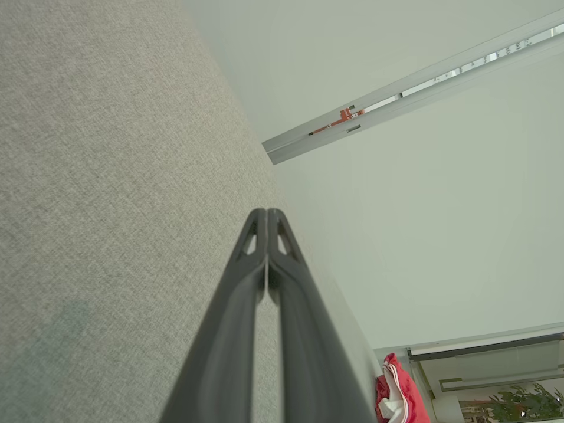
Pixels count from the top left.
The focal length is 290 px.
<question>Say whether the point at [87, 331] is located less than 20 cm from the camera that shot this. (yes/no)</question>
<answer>yes</answer>
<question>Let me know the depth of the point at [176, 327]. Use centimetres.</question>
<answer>18 cm</answer>
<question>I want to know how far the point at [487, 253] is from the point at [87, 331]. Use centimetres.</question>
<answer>106 cm</answer>
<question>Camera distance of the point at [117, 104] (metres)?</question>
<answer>0.19 m</answer>
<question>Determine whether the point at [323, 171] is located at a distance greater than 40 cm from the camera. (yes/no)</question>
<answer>yes</answer>
